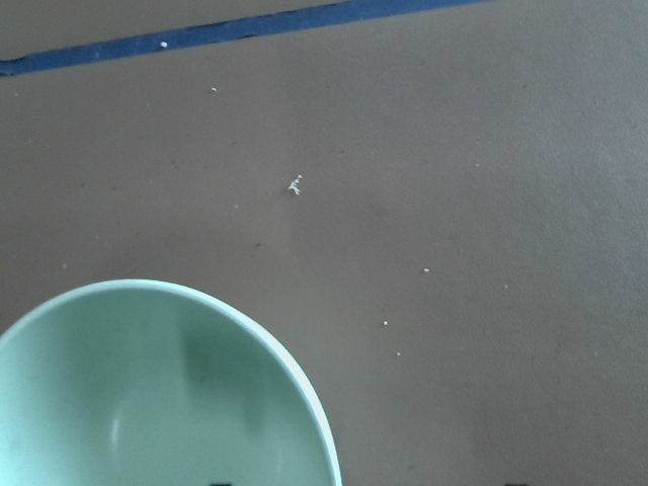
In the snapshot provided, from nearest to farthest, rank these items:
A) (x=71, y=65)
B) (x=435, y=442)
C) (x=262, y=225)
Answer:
(x=435, y=442) → (x=262, y=225) → (x=71, y=65)

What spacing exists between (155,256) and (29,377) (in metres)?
0.067

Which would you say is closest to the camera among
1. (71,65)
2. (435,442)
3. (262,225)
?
(435,442)

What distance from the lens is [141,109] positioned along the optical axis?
0.721 ft

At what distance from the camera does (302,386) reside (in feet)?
0.475

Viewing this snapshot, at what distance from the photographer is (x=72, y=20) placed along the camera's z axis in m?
0.232

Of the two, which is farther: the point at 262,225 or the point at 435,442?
the point at 262,225

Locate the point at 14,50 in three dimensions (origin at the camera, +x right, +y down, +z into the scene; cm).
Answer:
(-15.8, -9.7, 23.6)

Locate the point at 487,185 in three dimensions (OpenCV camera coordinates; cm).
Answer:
(6.5, -2.2, 18.9)

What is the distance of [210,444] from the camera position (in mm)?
187

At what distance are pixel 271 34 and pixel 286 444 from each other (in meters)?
0.174

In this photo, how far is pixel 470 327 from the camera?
0.604 ft

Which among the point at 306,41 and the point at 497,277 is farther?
the point at 306,41

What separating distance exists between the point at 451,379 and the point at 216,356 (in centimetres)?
9.3

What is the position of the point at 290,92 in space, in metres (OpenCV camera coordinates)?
(-0.016, -0.066, 0.207)

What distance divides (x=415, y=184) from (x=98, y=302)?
0.127 m

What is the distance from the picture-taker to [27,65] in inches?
9.21

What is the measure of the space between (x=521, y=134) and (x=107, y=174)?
0.184 metres

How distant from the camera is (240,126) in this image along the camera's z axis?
8.26 inches

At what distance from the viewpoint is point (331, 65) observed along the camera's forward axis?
20.5cm

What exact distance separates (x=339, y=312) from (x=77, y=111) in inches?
6.26

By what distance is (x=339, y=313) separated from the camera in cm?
19.3

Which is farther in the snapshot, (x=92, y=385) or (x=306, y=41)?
(x=306, y=41)
